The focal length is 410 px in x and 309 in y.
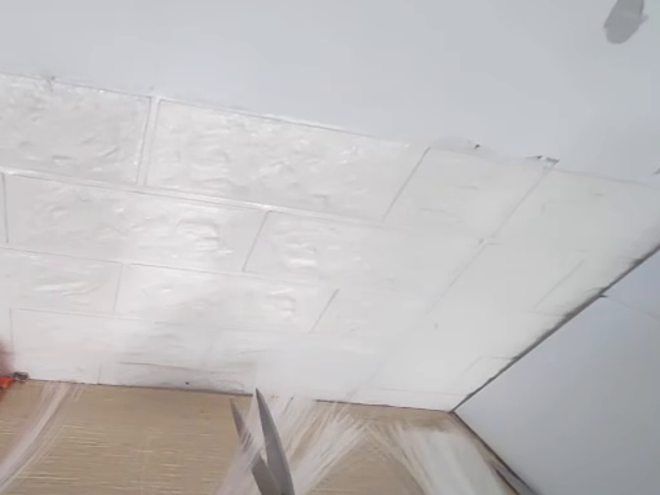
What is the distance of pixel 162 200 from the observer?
316mm

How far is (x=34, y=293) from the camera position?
30.4 centimetres

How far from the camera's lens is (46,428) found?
275 mm

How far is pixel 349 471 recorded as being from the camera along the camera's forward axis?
0.373 metres

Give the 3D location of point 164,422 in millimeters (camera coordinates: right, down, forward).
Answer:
(-149, 224, 346)

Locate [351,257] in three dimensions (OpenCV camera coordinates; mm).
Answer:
(17, 13, 407)

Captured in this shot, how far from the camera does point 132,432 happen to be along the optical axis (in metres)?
0.314

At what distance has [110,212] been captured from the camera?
30.3 cm

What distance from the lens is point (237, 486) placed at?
191 mm

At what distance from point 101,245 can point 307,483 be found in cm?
28.2

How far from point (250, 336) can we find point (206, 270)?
0.367 ft

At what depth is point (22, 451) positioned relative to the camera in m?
0.240

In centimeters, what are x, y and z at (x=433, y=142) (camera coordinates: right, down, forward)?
(6.4, -9.5, 38.4)

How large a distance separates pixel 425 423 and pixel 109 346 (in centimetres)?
38.9

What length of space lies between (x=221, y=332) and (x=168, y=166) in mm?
208

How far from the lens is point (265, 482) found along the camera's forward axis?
0.190 metres
